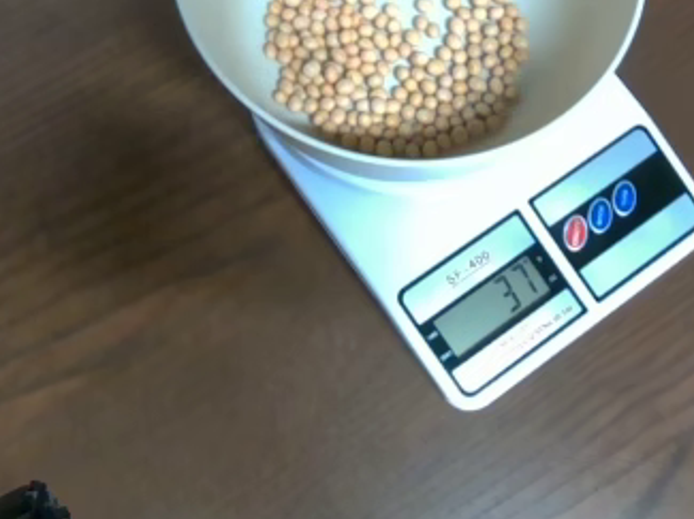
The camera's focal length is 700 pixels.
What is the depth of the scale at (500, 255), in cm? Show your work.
Real size ≈ 15.0 cm
Edge pixels: (359, 272), (620, 84)
Apparent size = sqrt((620 - 359)^2 + (272 - 84)^2) = 322 px
Distance = focal length * real size / apparent size = 700 * 15.0 / 322 = 32.6 cm
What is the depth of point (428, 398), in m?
0.31
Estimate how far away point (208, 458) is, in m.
0.30
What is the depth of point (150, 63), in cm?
33.4
